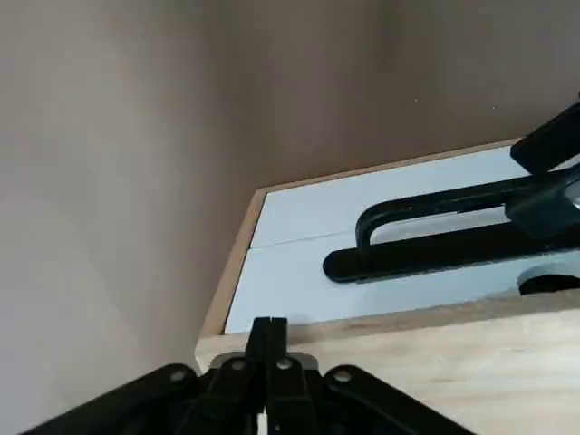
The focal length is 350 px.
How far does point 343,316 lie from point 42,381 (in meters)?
0.555

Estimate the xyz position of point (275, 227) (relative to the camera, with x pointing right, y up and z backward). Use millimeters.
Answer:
(-12, -3, -265)

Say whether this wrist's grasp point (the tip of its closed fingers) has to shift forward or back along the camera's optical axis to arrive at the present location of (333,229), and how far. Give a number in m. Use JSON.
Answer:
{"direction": "forward", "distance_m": 0.084}

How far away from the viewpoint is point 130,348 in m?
0.469

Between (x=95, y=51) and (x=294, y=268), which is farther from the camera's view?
(x=95, y=51)

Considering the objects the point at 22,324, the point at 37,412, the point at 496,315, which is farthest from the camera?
the point at 37,412

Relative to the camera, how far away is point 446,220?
20.5cm

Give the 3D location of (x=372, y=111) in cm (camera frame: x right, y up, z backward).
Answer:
(7.2, 9.8, -31.1)

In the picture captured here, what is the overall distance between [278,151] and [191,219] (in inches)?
4.73

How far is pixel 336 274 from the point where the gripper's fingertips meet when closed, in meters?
0.052

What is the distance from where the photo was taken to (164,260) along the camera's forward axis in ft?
1.310

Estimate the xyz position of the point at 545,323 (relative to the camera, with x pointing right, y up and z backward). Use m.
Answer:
(0.107, -0.043, -0.147)

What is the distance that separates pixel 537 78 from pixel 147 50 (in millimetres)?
330

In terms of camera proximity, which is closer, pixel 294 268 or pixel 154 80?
pixel 294 268

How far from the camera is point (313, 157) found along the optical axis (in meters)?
0.333

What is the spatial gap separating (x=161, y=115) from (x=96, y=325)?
11.76 inches

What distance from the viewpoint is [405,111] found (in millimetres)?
309

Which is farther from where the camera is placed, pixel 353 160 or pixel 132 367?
pixel 132 367

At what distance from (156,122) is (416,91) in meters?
0.236

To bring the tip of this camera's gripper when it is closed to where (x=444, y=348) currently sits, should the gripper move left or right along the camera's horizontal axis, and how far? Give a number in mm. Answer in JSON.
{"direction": "right", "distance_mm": 77}

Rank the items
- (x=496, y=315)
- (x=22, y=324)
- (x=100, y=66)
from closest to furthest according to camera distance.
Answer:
(x=496, y=315) → (x=100, y=66) → (x=22, y=324)

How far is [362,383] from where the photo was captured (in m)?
0.099

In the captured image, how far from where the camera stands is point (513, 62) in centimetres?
28.6

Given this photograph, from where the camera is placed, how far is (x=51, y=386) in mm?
516

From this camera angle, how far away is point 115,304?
1.425 ft

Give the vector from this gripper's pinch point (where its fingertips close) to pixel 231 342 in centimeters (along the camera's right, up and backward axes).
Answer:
(-2.1, -0.7, -1.3)

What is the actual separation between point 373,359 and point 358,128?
0.712 ft
